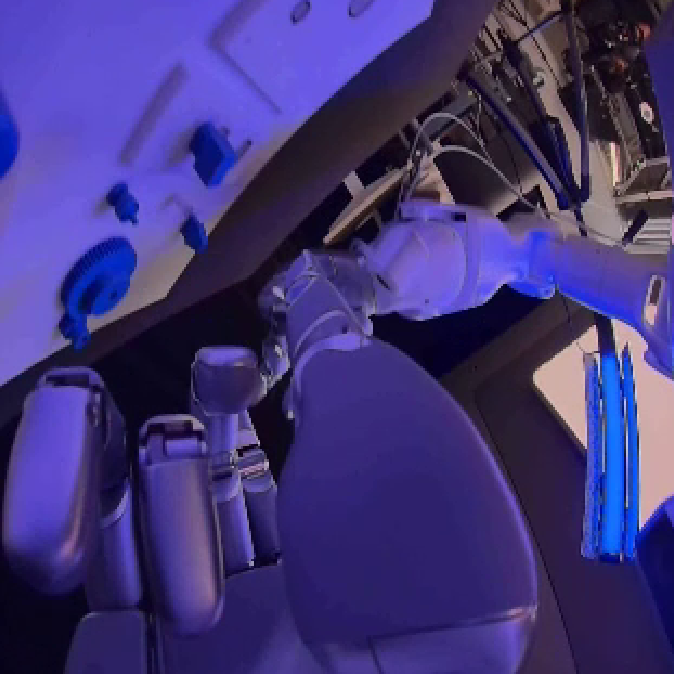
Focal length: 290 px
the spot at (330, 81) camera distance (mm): 217
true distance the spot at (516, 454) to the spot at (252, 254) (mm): 2062
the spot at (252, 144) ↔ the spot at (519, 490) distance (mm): 2070
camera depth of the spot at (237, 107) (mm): 157
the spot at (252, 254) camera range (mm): 583
